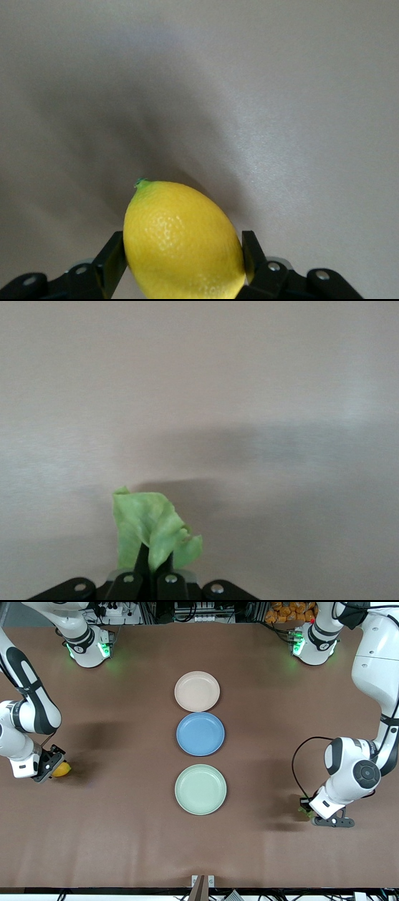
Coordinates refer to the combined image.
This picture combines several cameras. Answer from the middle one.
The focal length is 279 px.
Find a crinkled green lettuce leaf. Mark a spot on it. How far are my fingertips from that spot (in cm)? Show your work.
Where the fingertips would meet: at (156, 565), depth ≈ 16.4 cm
Crinkled green lettuce leaf: at (150, 531), depth ≈ 14.2 cm
Ahead = object depth − fingertip depth = 14.2 − 16.4 = -2.2 cm
Right of the fingertips ≈ -0.2 cm
Down from the fingertips ≈ -2.7 cm
Distance = √(ahead² + right² + down²) = √((-2.2)² + (-0.2)² + (-2.7)²) = 3.5 cm
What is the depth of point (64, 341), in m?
0.194
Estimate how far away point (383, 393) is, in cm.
20.3
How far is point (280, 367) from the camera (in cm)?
20.0
